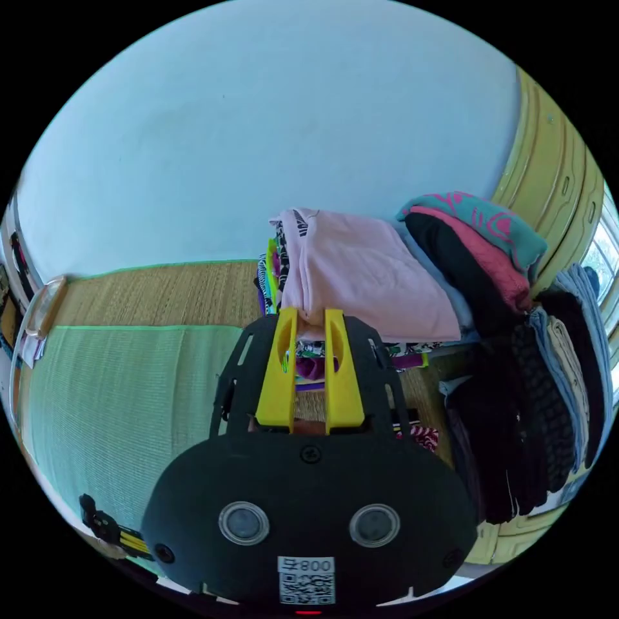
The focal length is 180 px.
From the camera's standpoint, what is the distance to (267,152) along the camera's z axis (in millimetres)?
300
